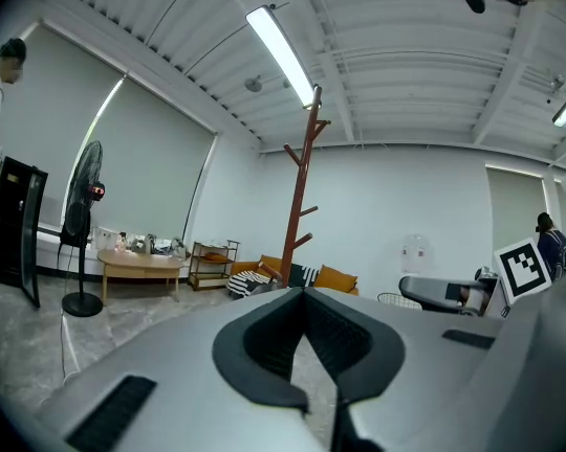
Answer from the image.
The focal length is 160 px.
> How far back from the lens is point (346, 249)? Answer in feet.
6.9 feet
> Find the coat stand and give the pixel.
(301, 197)
